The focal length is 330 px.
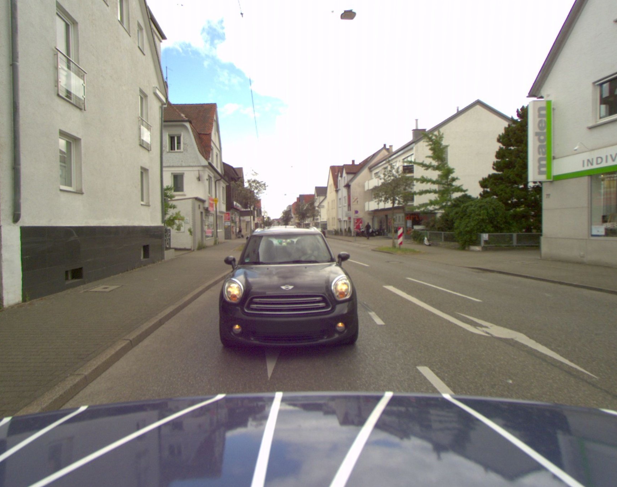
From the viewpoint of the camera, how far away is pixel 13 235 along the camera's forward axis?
558 centimetres

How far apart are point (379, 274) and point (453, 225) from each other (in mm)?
11028

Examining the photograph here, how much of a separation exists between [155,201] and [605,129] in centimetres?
1617

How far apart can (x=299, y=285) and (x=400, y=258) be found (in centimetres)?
1412

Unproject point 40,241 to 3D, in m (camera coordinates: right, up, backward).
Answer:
(-5.62, 0.03, -6.31)

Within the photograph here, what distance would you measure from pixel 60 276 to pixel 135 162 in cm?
544

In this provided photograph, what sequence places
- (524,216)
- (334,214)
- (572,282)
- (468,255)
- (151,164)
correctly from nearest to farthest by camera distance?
(572,282) < (151,164) < (468,255) < (524,216) < (334,214)

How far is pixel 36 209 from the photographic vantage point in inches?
243

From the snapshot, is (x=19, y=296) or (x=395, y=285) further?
(x=395, y=285)

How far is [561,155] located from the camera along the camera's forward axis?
13.0 meters

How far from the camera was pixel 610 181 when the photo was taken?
11.3 m

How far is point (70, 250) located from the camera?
7266 mm

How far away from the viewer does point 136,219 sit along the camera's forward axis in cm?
1103

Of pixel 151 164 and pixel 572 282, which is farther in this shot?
pixel 151 164

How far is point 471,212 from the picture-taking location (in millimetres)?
18582

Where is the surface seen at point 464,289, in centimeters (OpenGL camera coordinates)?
(408, -119, -914)

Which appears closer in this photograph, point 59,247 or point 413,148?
point 59,247

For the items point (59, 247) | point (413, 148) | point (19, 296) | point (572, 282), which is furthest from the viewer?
point (413, 148)

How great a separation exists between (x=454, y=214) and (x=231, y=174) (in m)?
27.0

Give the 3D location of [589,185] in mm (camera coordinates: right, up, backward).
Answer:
(9492, 2025, -11978)

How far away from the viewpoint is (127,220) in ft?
33.9

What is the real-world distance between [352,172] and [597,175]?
3712 cm

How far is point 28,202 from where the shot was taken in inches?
235
